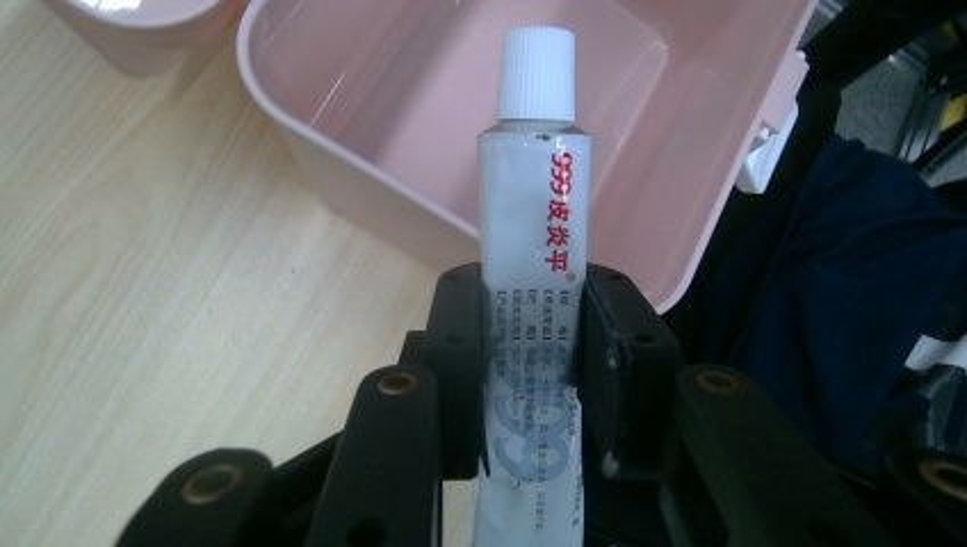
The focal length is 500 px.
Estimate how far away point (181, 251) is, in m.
0.242
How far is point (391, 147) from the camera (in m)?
0.273
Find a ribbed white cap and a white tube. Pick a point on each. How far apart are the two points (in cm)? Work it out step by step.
Ribbed white cap: pixel (537, 71), depth ≈ 9.4 cm
White tube: pixel (534, 229), depth ≈ 9.6 cm
Offset in the image plane ≈ 3.0 cm
Depth offset = 9.6 - 9.4 = 0.2 cm
Total distance = √(offset in the image plane² + depth offset²) = √(3.0² + 0.2²) = 3.0 cm
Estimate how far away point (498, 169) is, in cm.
9.4
